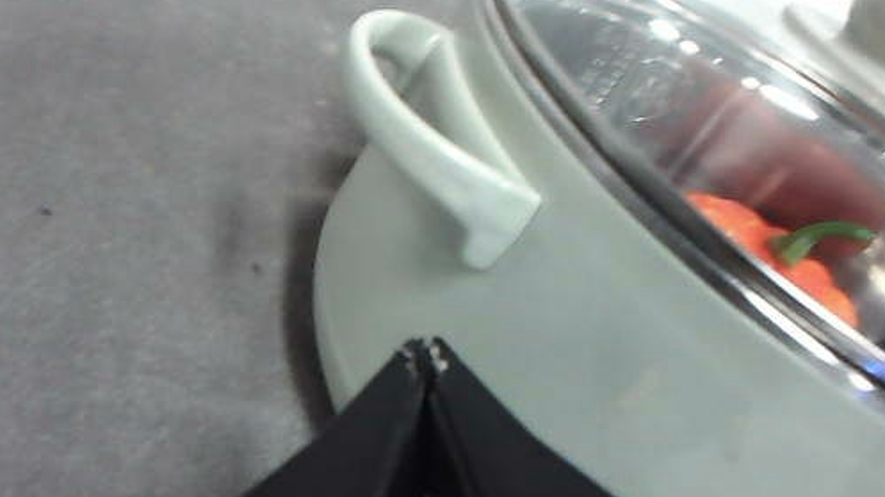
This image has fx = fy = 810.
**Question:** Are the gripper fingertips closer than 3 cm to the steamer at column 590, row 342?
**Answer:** No

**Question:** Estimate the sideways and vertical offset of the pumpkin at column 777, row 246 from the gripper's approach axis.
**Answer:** Right: 12.2 cm, then down: 4.3 cm

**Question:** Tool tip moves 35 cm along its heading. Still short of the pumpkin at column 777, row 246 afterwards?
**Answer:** No

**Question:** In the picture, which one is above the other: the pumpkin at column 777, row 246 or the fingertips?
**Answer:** The pumpkin at column 777, row 246

